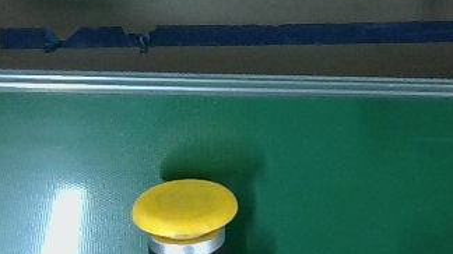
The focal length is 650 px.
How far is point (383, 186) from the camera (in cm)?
25.7
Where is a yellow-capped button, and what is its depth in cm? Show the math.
Position in the image: (182, 208)
Endpoints: (133, 209), (236, 209)
Apparent size = 236 - 133 = 103 px
Actual size ~ 3.8 cm
Depth = focal length * actual size / apparent size = 650 * 3.8 / 103 = 24.0 cm
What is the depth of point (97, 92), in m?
0.25
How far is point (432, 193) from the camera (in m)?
0.26
